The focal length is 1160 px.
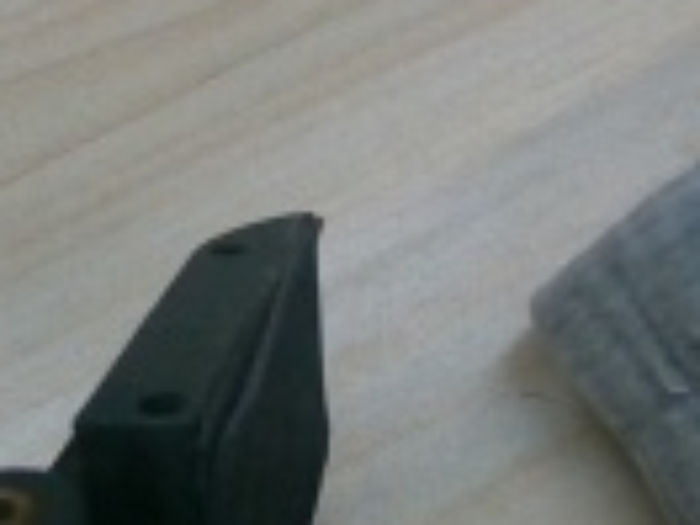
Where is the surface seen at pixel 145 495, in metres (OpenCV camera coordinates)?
(-0.012, 0.014, 0.073)

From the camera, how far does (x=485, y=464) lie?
0.145m

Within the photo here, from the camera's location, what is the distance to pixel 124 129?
0.158 m

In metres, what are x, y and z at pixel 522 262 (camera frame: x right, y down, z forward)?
(0.023, 0.000, 0.153)

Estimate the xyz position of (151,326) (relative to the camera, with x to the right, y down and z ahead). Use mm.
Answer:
(-14, 5, 86)

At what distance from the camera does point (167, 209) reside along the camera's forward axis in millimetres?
154

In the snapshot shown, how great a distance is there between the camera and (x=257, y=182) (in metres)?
0.156

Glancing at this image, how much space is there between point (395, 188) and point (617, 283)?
0.149 feet

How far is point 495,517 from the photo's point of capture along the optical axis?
143mm

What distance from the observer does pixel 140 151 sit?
15.7cm

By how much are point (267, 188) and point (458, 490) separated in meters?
0.047

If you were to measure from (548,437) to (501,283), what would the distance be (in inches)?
0.83

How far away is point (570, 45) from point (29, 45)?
0.244ft

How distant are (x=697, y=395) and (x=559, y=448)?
0.036m

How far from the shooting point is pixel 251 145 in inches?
6.20

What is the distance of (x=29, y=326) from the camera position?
0.490ft

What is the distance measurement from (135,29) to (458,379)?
65 mm

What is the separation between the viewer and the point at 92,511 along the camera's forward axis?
74mm
